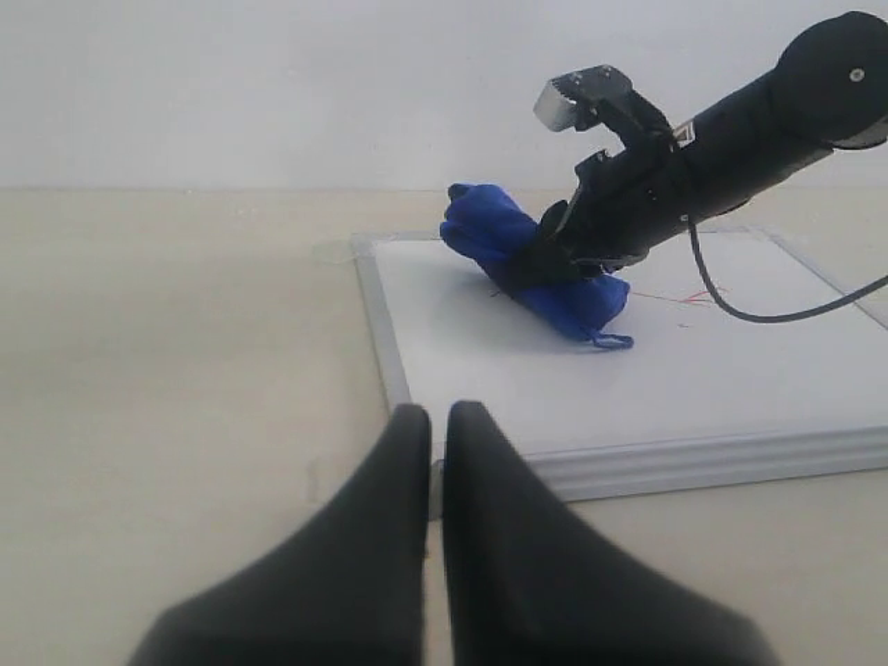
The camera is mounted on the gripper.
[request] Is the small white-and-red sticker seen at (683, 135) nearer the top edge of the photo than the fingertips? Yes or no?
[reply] Yes.
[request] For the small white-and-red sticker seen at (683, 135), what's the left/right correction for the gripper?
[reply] Right by 13.5 cm.
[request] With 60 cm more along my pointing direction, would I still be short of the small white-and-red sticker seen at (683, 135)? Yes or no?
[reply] No.
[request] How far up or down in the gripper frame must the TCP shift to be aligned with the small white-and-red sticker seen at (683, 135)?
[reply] Up by 2.4 cm.
